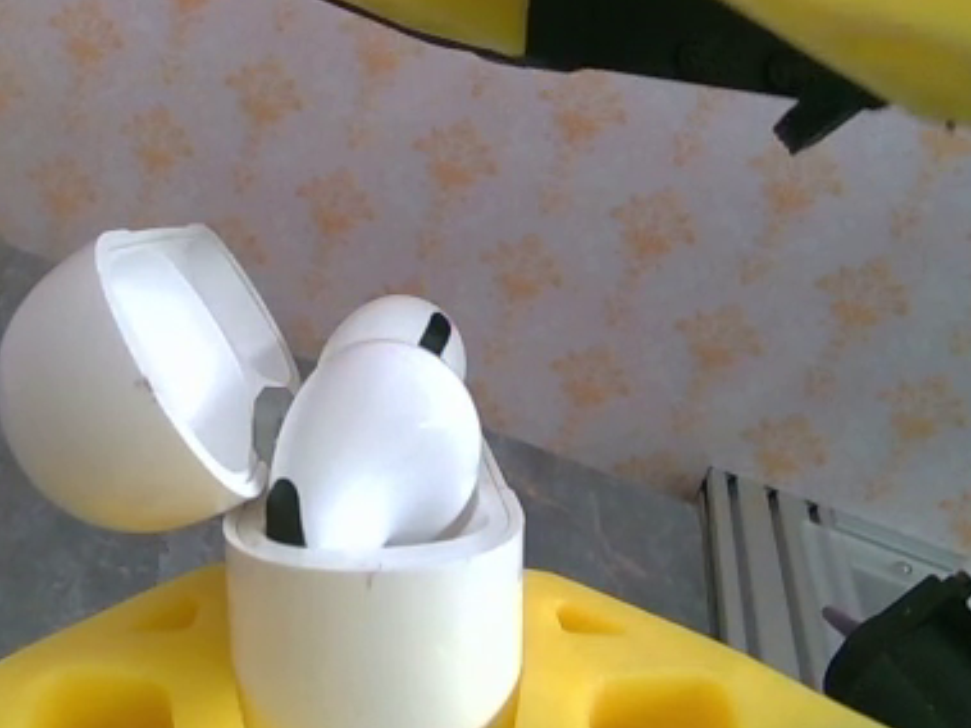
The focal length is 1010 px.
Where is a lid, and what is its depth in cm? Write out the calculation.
Pixel: (142, 349)
Edges: (77, 251), (209, 515)
Size in the image = √((209 − 77)² + (515 − 251)²) = 295 px
Real size ≈ 2.0 cm
Depth = focal length × real size ÷ size in the image = 1010 × 2.0 ÷ 295 = 6.8 cm
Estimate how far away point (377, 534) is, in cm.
6.6
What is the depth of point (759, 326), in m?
0.679
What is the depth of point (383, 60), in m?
0.681
